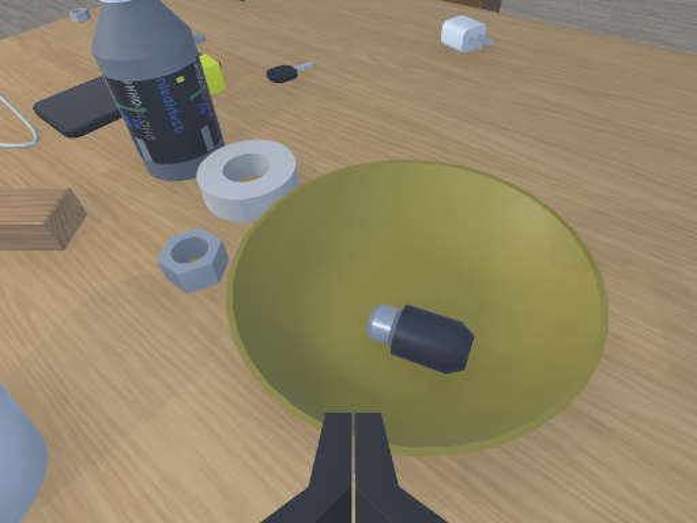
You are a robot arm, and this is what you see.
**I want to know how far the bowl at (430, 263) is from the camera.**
10.0 in

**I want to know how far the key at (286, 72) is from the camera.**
16.7 in

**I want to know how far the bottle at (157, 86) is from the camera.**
10.7 in

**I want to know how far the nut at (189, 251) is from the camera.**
10.4 in

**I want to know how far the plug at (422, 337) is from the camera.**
7.6 in

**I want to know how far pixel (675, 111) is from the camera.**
13.9 in

